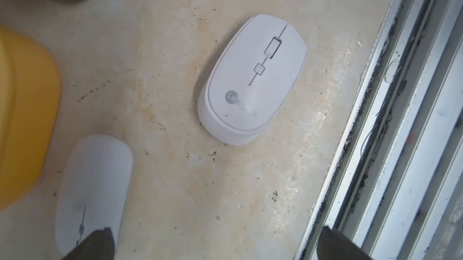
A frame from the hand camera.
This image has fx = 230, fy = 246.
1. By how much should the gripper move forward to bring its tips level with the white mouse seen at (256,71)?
3.8 in.
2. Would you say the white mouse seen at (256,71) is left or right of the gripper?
Right.
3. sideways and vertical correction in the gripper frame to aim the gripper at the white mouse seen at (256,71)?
1.4 in to the right; 1.4 in up.
